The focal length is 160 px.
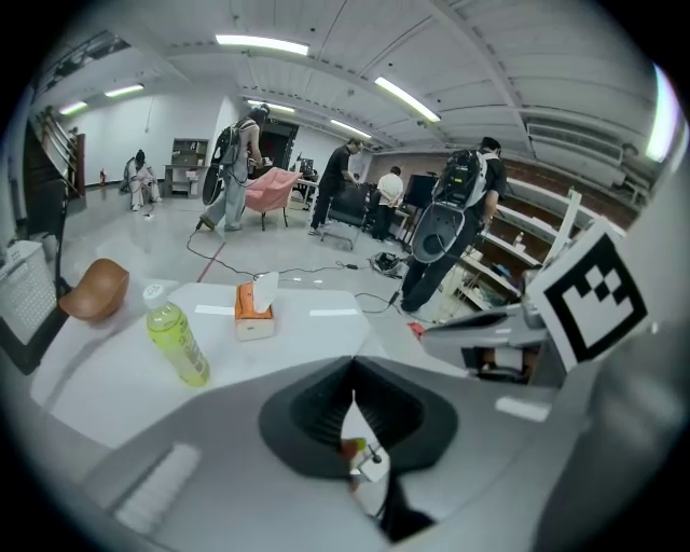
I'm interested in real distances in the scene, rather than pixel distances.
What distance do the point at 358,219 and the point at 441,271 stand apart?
1509mm

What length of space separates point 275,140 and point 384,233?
198.20 inches

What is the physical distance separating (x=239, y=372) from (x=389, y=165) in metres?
5.893

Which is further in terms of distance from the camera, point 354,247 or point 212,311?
point 354,247

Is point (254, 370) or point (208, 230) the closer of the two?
point (254, 370)

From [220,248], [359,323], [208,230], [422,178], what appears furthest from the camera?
[422,178]

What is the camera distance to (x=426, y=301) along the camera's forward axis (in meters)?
1.272

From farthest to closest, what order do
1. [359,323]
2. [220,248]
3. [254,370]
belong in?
[220,248]
[359,323]
[254,370]

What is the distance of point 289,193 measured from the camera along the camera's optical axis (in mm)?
2168

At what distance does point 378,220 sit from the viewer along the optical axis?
3275 millimetres

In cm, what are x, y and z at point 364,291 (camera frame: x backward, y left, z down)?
(-151.8, -13.7, 15.0)

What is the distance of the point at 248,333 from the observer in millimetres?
331

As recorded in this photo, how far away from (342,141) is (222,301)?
6107 millimetres

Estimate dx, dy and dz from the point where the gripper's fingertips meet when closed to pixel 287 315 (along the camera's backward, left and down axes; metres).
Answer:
(-0.341, 0.192, 0.063)

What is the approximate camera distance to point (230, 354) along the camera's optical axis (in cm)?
29.3

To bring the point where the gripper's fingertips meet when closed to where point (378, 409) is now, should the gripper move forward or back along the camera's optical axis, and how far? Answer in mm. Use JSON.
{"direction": "back", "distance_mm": 33}

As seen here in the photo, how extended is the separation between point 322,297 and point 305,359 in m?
0.252

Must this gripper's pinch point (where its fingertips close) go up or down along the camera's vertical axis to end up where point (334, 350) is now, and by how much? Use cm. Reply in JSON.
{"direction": "down", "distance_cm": 14.3}

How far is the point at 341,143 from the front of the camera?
4.530 meters

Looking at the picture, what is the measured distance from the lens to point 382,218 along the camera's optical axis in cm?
322.5

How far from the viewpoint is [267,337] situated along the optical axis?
0.367 meters

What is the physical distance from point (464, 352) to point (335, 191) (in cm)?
249.9

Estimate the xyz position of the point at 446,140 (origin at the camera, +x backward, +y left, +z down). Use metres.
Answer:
(-2.709, -2.178, -3.060)

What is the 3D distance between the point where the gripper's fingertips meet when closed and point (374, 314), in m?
1.205

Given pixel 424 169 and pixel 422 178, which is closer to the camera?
pixel 422 178

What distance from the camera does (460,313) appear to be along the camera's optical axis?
5.847ft

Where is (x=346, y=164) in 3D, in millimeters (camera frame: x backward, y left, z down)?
(-1983, 52, -1539)
